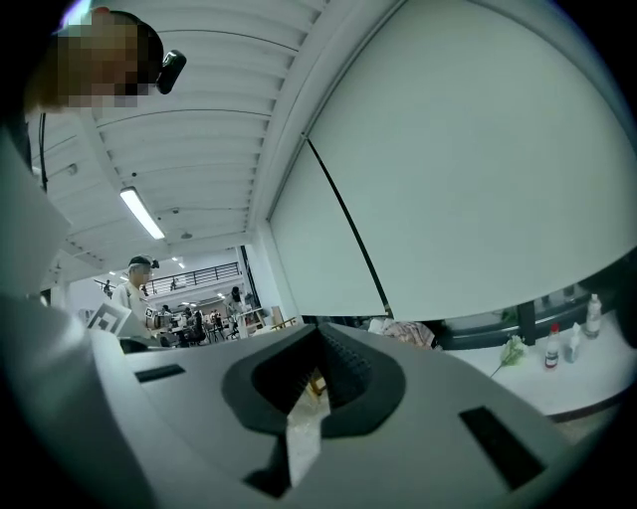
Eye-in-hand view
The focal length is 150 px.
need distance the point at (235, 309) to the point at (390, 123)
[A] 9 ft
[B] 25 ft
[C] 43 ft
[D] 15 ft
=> D
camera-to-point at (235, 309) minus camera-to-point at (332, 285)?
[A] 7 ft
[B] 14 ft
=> A
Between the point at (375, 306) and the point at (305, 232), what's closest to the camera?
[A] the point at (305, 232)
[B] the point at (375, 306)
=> B
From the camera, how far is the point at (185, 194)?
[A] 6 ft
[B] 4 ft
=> A
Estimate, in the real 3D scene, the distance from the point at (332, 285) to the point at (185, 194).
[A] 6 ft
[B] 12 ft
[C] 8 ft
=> C
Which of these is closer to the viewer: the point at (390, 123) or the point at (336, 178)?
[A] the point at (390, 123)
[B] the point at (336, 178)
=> A
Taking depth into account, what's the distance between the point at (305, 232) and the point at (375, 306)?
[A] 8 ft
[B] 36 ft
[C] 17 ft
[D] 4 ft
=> D
